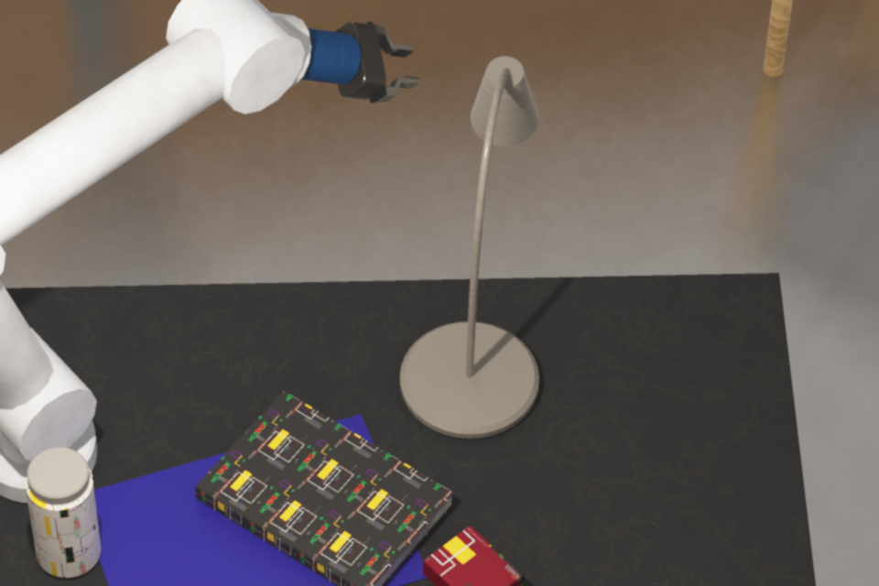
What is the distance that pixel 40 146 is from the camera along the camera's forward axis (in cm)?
341.5

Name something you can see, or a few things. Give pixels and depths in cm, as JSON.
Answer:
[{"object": "jar", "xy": [63, 512], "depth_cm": 354.0}]

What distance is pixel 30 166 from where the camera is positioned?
11.144ft

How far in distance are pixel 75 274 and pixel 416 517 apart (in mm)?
1199

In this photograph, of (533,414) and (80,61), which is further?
(80,61)

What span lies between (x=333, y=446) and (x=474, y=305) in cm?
21.7

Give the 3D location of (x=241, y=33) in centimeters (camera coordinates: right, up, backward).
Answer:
(-20.3, 26.6, -353.6)

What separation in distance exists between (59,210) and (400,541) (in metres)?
1.310

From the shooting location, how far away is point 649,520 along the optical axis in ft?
12.136

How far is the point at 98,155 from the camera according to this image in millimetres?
3439

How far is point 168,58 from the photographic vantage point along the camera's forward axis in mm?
3515

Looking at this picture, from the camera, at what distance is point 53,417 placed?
3.609 metres

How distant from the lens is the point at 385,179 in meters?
4.846

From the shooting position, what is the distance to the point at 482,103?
12.121 feet

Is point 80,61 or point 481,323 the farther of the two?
point 80,61

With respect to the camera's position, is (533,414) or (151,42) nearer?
(533,414)

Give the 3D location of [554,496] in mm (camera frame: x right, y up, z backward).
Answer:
(124, -219, -3716)

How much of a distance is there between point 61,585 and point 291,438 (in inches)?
11.67
